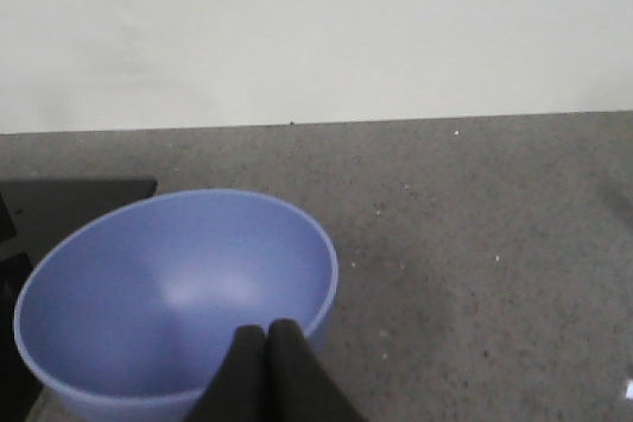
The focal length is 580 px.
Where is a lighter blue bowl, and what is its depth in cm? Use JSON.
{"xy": [130, 312], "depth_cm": 33.0}
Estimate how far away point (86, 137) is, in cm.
57.5
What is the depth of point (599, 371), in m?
0.291
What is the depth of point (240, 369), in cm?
9.2
